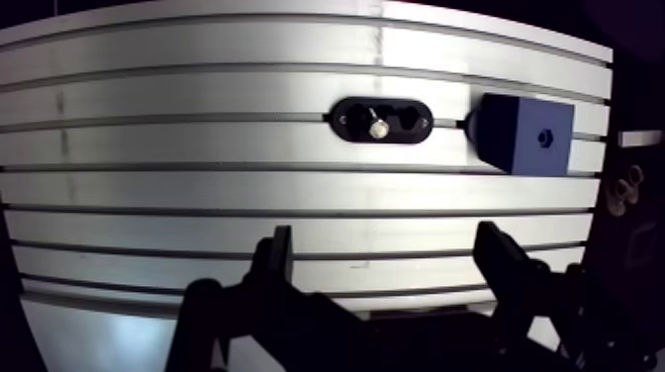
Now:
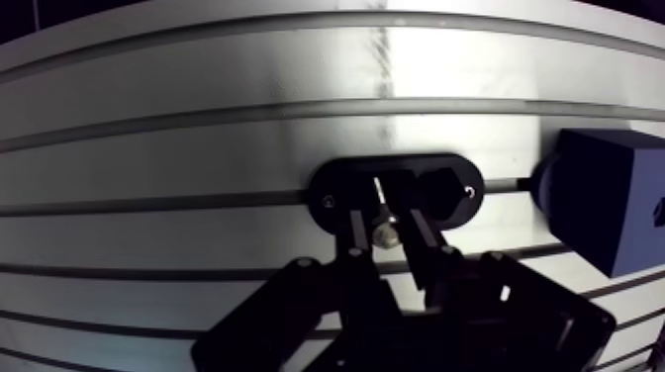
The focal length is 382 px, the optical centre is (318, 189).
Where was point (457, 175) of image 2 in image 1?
[418, 111]
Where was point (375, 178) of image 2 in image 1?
[370, 108]
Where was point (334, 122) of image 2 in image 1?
[349, 76]
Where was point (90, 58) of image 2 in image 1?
[200, 22]
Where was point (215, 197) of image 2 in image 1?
[272, 115]
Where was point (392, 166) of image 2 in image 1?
[381, 102]
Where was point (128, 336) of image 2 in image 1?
[189, 217]
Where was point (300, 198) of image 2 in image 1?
[324, 118]
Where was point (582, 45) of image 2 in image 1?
[502, 44]
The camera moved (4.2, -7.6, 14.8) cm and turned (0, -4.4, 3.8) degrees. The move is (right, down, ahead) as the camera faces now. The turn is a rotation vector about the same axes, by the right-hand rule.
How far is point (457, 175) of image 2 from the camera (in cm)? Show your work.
Match in image 1: (418, 111)
Lens distortion: too large to triangulate
Depth by eye ≈ 20.6 cm
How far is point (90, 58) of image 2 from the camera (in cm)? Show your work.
Match in image 1: (200, 22)
Lens distortion: too large to triangulate
Depth by eye ≈ 19.5 cm
